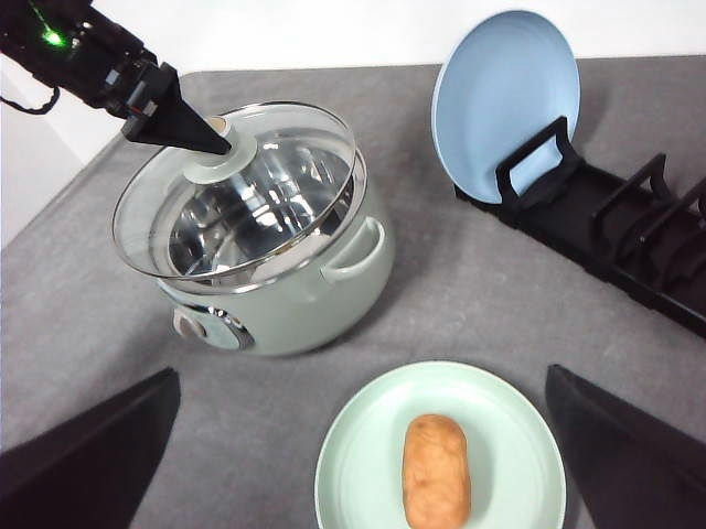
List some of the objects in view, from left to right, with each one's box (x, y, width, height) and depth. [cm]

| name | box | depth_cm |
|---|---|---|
| light green electric pot | [113, 102, 281, 253] | 52.2 |
| light green plate | [314, 361, 252, 168] | 40.6 |
| brown bread roll | [403, 414, 68, 115] | 37.3 |
| blue plate | [431, 11, 149, 192] | 54.7 |
| black dish rack | [456, 117, 250, 221] | 49.8 |

